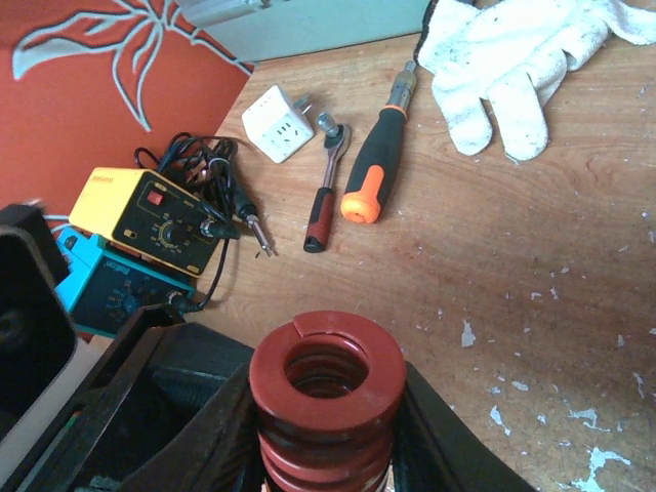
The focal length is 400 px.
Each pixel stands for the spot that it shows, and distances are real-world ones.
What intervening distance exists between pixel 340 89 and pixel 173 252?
272 millimetres

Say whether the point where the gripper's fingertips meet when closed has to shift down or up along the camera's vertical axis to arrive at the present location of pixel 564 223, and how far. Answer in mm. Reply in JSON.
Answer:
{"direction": "up", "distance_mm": 46}

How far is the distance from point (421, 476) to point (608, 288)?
0.22 meters

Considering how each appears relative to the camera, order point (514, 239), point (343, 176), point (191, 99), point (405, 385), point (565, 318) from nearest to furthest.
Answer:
point (405, 385) → point (565, 318) → point (514, 239) → point (343, 176) → point (191, 99)

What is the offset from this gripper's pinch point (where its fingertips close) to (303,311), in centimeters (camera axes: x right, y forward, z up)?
(-1.9, 26.2, -2.7)

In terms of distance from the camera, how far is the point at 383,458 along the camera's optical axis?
3.13 inches

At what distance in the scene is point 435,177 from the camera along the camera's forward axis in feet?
1.11

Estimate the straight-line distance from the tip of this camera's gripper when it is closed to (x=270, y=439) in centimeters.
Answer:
2.5

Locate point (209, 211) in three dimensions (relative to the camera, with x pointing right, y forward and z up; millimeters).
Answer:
(-127, 439, 36)

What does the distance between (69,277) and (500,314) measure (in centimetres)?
39.9

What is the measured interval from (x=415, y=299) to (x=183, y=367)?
0.700 feet

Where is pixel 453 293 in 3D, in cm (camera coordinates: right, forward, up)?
(9.2, 28.3, -3.5)

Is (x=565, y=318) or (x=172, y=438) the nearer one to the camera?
(x=172, y=438)

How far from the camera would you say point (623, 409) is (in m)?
0.20

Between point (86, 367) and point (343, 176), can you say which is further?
point (343, 176)

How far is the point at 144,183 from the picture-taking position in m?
0.40

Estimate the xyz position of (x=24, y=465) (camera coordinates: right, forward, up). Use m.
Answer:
(-0.079, 0.104, -0.058)

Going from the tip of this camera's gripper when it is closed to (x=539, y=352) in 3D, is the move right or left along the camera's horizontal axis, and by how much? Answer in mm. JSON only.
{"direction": "right", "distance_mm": 127}

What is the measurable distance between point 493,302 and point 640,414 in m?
0.09

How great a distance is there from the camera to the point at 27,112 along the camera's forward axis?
0.50 metres

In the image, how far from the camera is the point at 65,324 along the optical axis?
0.336 feet

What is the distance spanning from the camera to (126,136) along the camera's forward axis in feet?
1.92

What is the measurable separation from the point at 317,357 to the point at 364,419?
2.2cm

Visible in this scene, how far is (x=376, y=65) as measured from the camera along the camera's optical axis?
45.7 centimetres

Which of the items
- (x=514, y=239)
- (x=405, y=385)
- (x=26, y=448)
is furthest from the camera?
(x=514, y=239)

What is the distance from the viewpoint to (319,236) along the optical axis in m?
0.37
